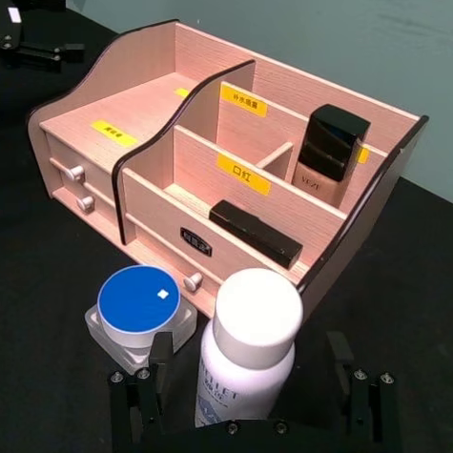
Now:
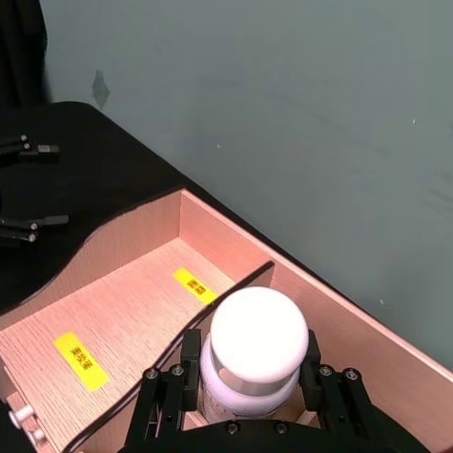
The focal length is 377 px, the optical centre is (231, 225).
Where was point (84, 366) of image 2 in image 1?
[116, 135]
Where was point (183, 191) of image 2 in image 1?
[177, 23]
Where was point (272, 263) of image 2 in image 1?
[253, 60]
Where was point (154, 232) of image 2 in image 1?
[156, 60]
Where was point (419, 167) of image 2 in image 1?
out of view
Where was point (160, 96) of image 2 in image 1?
out of view
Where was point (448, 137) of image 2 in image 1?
out of view
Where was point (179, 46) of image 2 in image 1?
out of view
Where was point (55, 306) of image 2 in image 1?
[85, 107]
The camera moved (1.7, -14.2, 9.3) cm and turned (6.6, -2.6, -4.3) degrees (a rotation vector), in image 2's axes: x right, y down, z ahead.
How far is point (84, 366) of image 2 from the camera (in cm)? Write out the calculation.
Same point in image 1: (116, 135)
Lens distortion: small
Without the rotation = (116, 135) rotated by (-6.6, 2.6, 4.3) degrees = (142, 173)
Disparity in y = 173 − 366 = -193 px
Pixels from centre = 173 − 225 = -52 px
Depth = (focal length × move down − pixels from centre × move ahead) ÷ disparity = (377 × (-14.2) − (-52) × 9.3) ÷ (-193) = (-5353.4 − (-483.6)) ÷ (-193) = -4869.8 ÷ (-193) = 25.2 cm
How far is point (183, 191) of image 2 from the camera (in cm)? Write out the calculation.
Same point in image 1: (177, 23)
Lens distortion: small
Without the rotation = (177, 23) rotated by (-6.6, 2.6, 4.3) degrees = (210, 74)
Disparity in y = 74 − 191 = -117 px
Pixels from centre = 74 − 225 = -151 px
Depth = (focal length × move down − pixels from centre × move ahead) ÷ disparity = (377 × (-14.2) − (-151) × 9.3) ÷ (-117) = (-5353.4 − (-1404.3)) ÷ (-117) = -3949.1 ÷ (-117) = 33.8 cm
